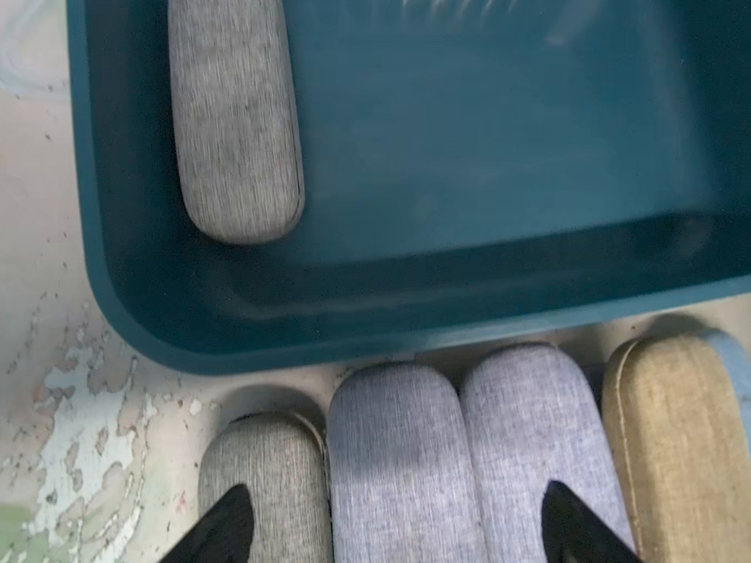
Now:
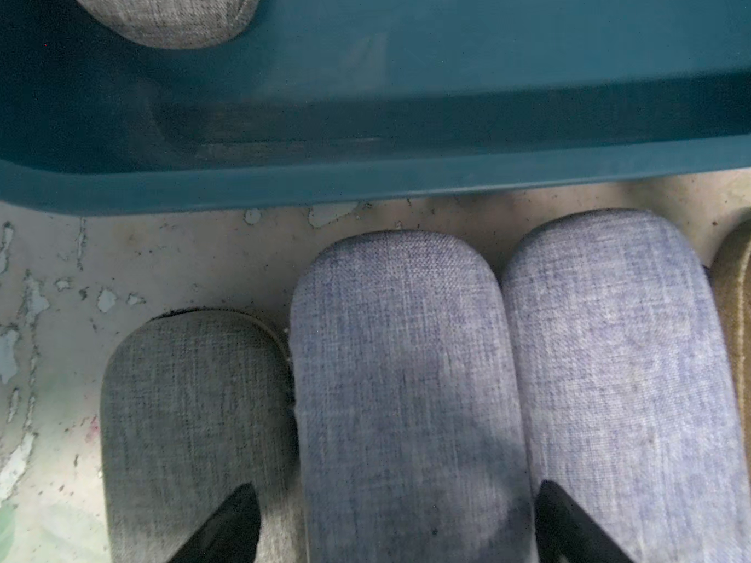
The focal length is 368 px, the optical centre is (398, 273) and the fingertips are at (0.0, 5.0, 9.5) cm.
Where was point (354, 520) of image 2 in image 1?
[368, 556]
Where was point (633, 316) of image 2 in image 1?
[539, 416]
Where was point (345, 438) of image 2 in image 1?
[362, 502]
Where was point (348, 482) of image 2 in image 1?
[364, 531]
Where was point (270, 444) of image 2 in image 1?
[311, 509]
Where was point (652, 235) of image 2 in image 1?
[550, 362]
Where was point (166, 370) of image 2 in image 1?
[244, 458]
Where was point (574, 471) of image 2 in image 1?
[510, 521]
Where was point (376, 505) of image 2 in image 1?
[382, 546]
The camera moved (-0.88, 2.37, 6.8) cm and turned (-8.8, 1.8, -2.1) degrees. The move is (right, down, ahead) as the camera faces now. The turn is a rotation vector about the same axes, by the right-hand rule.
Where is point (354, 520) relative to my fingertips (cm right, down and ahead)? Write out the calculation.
Same point in image 1: (368, 556)
Lens distortion: small, but non-square pixels can throw off triangulation
Depth ≈ 8.9 cm
Right of the camera ≈ -1.1 cm
Down from the camera ≈ 5.6 cm
Offset = (right, down, depth) - fingertips = (-1.1, 5.6, 8.9) - (0.0, 5.0, 9.5) = (-1.1, 0.6, -0.6) cm
If I closed now, would that point be between the fingertips? yes
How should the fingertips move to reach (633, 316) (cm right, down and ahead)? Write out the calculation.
Same point in image 1: (539, 416)
Lens distortion: small
Without the rotation = (539, 416) rotated by (8.8, -1.8, 2.1) degrees = (516, 357)
Parallax in x = 516 - 633 = -117 px
Pixels from centre = 516 - 398 = 118 px
Depth = (focal length · move right - pixels from centre · move ahead) / parallax = (368 · (-0.88) - 118 · 6.8) / (-117) = (-323.84 - 802.4) / (-117) = -1126.24 / (-117) = 9.6 cm
Right of the camera = (x - centre x) · depth / focal length = (633 - 398) · 9.6 / 368 = 6.1 cm
Down from the camera = (y - centre y) · depth / focal length = (316 - 273) · 9.6 / 368 = 1.1 cm
Offset = (right, down, depth) - fingertips = (6.1, 1.1, 9.6) - (0.0, 5.0, 9.5) = (6.1, -3.9, 0.1) cm
If I closed now, would that point be between the fingertips? no
